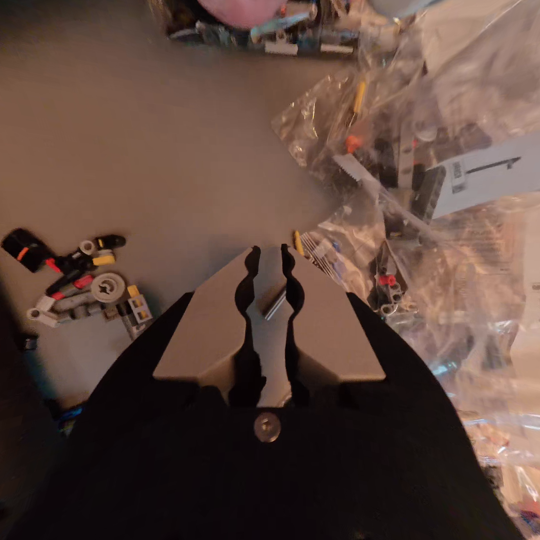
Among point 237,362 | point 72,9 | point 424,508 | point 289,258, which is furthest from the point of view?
point 72,9

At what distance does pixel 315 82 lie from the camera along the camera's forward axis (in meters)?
0.17

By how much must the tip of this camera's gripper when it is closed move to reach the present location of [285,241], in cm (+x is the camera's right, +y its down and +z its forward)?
(1.1, -0.6, 1.3)

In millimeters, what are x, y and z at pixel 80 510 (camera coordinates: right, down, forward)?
(-32, 41, 38)

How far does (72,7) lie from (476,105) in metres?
0.29

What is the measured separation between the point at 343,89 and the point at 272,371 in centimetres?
21.5

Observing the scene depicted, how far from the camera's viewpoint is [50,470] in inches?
5.04

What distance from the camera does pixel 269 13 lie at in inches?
3.56

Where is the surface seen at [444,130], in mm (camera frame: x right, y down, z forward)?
(135, -108, 175)

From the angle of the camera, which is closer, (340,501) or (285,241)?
(340,501)

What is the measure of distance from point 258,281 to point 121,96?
150 millimetres

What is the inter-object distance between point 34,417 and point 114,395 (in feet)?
0.42

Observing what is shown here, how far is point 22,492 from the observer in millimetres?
122

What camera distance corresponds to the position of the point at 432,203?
140mm

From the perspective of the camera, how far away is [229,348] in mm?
71

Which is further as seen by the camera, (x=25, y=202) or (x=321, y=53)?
(x=321, y=53)

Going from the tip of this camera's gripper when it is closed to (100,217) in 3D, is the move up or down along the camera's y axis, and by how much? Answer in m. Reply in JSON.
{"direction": "up", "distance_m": 0.019}

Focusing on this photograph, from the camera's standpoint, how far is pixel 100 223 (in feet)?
0.48

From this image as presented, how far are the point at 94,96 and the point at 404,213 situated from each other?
8.54 inches

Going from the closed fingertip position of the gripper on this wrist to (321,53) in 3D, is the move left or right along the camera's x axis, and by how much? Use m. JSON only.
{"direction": "right", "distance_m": 0.036}

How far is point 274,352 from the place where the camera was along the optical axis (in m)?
0.17

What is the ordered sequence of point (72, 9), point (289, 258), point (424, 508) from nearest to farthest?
1. point (424, 508)
2. point (289, 258)
3. point (72, 9)

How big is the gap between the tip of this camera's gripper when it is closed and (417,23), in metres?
0.20

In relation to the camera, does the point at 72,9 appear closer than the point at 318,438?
No

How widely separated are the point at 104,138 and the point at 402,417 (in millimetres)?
204

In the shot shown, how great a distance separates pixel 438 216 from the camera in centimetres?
15.4

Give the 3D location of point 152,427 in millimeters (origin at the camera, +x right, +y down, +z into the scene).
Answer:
(-25, 34, 49)
